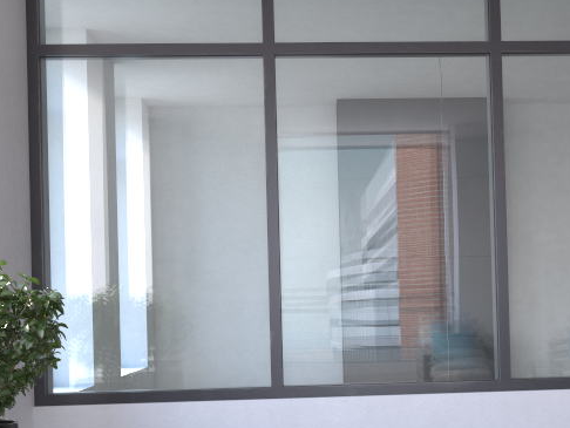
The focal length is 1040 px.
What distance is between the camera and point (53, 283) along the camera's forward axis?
564 cm

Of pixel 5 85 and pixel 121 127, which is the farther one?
pixel 121 127

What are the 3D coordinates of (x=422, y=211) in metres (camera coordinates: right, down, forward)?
(0.75, -0.01, 5.63)

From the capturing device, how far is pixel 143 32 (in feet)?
18.9

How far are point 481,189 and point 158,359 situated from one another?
197 cm

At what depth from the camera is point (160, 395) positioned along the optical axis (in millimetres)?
5542

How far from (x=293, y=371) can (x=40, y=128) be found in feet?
6.09

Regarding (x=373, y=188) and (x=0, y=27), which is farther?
(x=373, y=188)

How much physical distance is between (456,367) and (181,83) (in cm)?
213

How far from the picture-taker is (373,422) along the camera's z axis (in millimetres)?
5462

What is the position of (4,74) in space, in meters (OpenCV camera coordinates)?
(-1.36, -0.67, 5.30)

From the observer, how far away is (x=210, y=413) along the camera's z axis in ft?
18.0

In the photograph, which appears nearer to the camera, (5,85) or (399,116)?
(5,85)

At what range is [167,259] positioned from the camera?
5.64 metres

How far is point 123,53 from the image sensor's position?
18.8 feet

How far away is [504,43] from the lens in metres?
5.69

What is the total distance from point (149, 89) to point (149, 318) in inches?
48.1

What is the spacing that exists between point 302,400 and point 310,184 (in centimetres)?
116

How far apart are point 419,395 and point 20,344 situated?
2.28 metres

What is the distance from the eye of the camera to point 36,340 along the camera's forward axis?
409 cm

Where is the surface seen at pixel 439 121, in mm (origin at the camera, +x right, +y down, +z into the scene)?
(842, -505, 5682)
